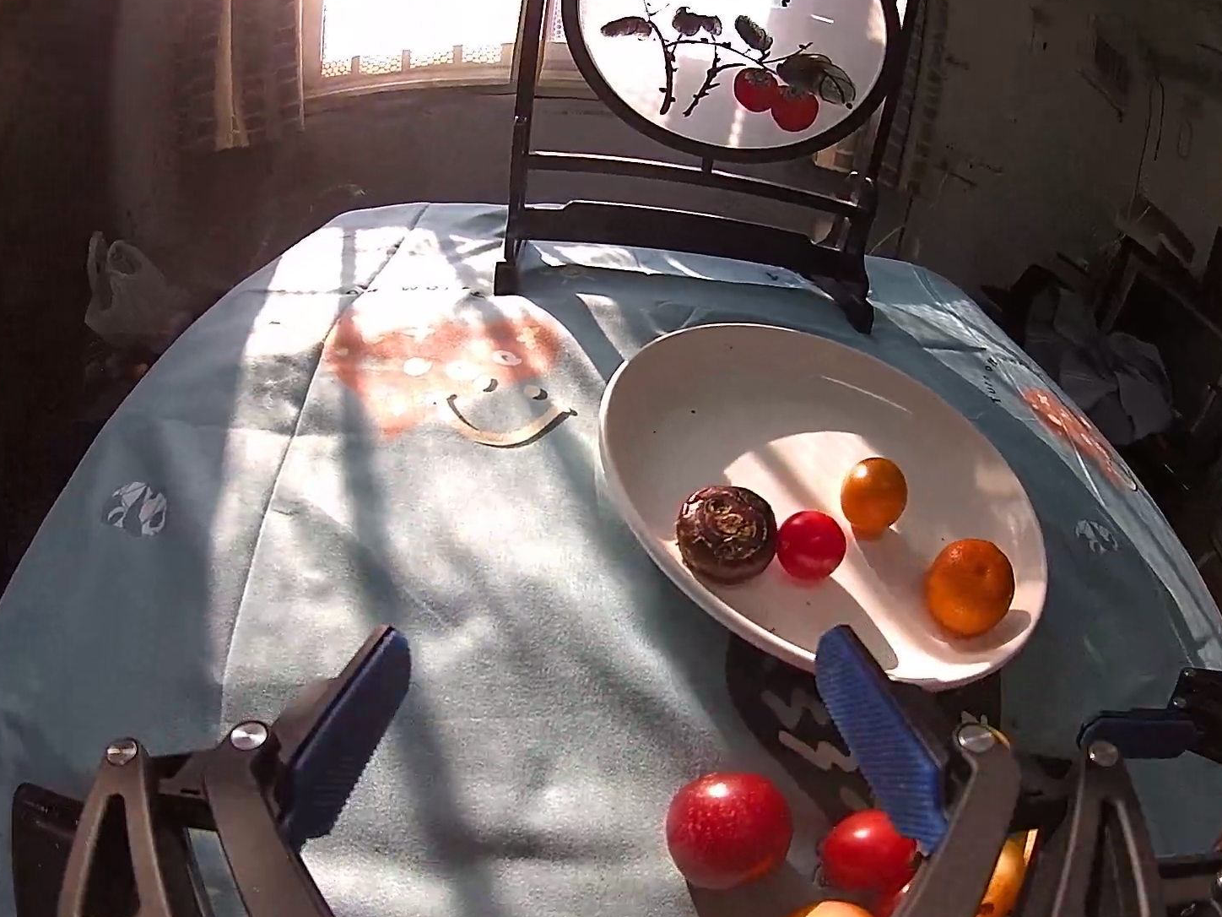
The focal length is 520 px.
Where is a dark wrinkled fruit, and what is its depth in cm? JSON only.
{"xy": [726, 528], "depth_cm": 20.5}
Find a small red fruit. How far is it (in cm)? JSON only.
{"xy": [810, 543], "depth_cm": 20.4}
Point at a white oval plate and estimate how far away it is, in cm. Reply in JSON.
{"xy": [763, 409], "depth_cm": 30.9}
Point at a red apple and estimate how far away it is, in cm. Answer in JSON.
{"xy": [730, 825], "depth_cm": 11.7}
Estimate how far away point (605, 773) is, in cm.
15.5
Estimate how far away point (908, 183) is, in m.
0.809
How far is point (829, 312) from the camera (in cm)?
46.5
